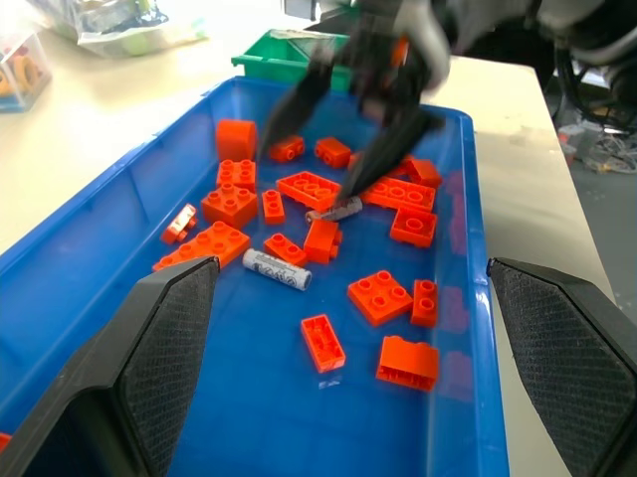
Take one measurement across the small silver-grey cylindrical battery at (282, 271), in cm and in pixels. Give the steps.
Actual size ≈ 4.7 cm
Edge pixels: (244, 256), (309, 282)
Size in pixels = sqrt((309 - 244)^2 + (282 - 256)^2) = 70 px
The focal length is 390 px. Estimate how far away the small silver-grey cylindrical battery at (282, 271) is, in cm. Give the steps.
Distance = focal length * actual size / size in pixels = 390 * 4.7 / 70 = 26.2 cm
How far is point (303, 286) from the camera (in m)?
0.244
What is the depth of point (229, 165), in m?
0.315
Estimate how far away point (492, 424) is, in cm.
13.8
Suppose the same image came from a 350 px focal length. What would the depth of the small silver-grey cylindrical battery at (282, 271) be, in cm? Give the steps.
Distance = focal length * actual size / size in pixels = 350 * 4.7 / 70 = 23.5 cm
